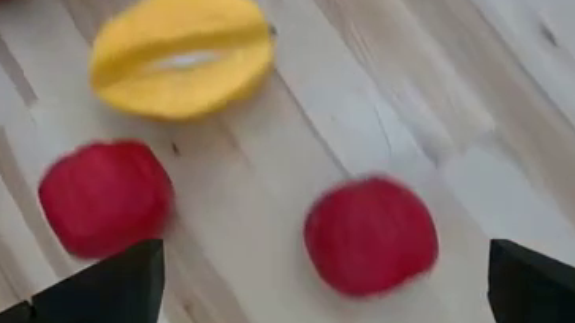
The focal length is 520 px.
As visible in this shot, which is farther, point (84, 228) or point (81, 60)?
point (81, 60)

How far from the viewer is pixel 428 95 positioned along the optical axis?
30.6 centimetres

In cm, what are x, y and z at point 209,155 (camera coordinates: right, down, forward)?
(-4.7, -0.3, 30.7)

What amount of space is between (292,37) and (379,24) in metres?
0.054

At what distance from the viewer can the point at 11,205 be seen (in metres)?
0.308

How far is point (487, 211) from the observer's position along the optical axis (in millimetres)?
293

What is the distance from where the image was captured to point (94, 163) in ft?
0.826

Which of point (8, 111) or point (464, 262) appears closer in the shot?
point (464, 262)

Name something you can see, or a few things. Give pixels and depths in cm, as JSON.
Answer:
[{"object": "small round red fruit", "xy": [371, 236], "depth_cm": 23.7}, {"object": "yellow star fruit", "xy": [184, 49], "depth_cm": 26.9}]

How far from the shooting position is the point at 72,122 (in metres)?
0.315

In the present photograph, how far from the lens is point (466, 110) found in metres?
0.304

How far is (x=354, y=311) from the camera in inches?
11.29

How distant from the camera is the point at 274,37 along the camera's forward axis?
0.318 metres

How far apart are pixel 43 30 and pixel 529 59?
0.302m

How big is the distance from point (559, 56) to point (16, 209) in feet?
1.111

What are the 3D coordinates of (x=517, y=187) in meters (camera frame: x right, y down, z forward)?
(0.131, 0.015, 0.294)

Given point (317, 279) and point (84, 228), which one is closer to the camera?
point (84, 228)

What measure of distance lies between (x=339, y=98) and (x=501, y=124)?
0.095 metres
